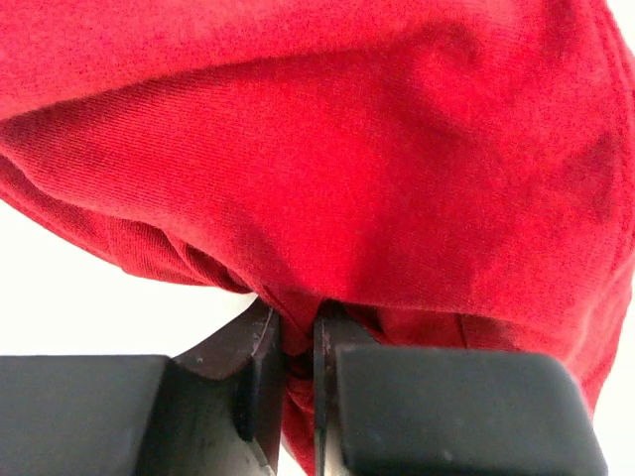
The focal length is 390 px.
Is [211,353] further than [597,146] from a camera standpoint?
No

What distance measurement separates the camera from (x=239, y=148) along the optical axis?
0.098m

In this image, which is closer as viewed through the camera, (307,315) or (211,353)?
(211,353)

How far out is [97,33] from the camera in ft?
0.269

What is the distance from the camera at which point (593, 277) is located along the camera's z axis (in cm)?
11.4

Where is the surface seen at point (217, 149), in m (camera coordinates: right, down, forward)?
(-0.024, -0.024, 0.096)

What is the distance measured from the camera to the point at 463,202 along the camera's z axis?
0.110 m

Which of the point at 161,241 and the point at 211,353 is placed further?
the point at 161,241

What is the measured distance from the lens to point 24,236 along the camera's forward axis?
11.7 centimetres

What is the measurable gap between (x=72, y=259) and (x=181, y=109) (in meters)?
0.065

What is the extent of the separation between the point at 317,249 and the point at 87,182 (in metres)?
0.060

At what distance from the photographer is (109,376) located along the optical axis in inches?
1.38

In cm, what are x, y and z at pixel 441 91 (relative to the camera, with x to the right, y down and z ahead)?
(3.5, -4.1, 10.4)

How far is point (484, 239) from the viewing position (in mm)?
109

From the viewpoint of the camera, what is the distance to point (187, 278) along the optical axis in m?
0.125

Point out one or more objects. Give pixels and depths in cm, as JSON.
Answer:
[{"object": "t-shirt", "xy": [326, 149], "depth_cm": 10.4}]

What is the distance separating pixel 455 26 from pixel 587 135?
4.9 cm
